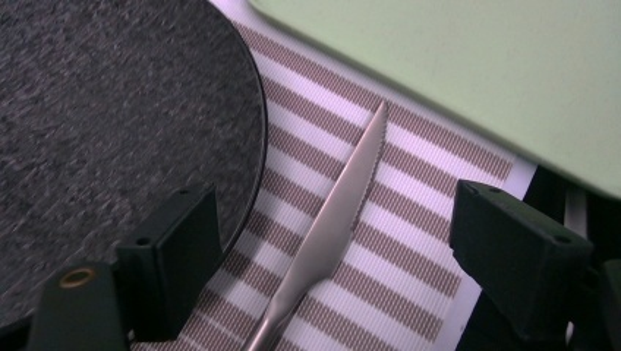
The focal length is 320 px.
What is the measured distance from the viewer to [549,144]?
17.6 cm

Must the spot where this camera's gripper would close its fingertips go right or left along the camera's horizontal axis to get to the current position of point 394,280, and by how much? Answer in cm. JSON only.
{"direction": "right", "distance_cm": 3.3}

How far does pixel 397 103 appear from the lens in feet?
0.60

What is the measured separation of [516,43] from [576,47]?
35mm

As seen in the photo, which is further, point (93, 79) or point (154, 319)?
point (93, 79)

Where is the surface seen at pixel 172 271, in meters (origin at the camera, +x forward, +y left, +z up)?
(0.071, 0.031, -0.021)

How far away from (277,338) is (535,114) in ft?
0.61

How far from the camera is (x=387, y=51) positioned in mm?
193

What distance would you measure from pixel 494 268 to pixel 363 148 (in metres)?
0.10

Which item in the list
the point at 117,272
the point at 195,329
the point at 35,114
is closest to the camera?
the point at 117,272

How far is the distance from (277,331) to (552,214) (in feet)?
0.51

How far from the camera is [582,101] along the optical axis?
181 mm

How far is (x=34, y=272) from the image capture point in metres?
0.16

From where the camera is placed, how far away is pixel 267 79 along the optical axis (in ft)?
0.63

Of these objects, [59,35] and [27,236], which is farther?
[59,35]

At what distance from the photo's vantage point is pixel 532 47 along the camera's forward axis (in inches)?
7.49

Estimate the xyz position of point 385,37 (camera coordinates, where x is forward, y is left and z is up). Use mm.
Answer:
(195, -46, 85)

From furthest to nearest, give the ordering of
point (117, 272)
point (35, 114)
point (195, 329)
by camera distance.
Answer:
point (35, 114) > point (195, 329) > point (117, 272)

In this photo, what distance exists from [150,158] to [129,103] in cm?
3.8

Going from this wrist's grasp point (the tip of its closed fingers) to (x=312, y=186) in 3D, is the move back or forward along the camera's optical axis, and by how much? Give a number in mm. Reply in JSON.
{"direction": "forward", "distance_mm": 62}

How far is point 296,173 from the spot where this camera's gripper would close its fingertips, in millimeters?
67

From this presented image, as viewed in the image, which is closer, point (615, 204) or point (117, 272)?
point (117, 272)

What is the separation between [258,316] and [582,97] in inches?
8.60

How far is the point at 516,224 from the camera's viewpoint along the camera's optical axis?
7.3cm

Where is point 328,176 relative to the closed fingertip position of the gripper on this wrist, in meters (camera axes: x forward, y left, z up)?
(0.064, 0.000, 0.007)

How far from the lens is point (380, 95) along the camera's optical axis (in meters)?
0.19

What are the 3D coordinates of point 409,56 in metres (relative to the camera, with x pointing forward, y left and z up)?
(0.191, -0.059, 0.072)
